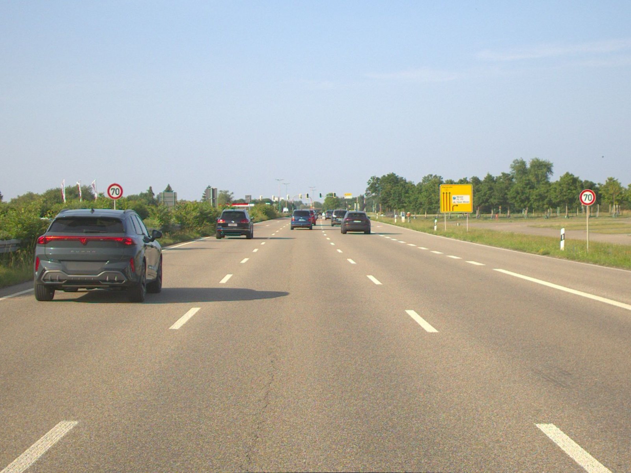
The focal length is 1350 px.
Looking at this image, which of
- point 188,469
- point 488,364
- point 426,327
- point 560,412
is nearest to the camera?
point 188,469

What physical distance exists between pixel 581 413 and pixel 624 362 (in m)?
3.97

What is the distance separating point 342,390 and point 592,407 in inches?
88.1

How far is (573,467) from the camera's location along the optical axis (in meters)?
8.23

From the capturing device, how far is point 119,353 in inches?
581

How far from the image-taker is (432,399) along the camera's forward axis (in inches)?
440

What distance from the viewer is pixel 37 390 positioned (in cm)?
1162

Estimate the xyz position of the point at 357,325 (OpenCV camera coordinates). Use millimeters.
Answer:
(583, 1219, 18643)

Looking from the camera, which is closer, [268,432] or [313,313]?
[268,432]

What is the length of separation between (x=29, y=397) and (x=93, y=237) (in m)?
10.2

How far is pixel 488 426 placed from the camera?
32.4ft

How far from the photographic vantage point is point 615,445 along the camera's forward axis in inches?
354

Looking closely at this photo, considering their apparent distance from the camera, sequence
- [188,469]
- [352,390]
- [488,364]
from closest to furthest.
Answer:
[188,469] → [352,390] → [488,364]

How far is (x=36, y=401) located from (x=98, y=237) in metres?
10.4

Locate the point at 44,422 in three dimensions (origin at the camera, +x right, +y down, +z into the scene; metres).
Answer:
(-1.98, 1.35, 9.92)

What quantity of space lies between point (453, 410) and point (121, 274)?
37.6 ft

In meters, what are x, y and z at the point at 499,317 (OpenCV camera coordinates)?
(2.76, 1.21, 20.22)

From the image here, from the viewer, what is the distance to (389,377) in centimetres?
1263

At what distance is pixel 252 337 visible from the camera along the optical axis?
16.7m

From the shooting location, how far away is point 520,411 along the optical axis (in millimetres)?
10525

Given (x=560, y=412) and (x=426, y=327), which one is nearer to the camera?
(x=560, y=412)

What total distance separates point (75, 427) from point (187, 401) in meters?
1.50

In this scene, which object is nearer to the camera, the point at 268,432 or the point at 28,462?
the point at 28,462
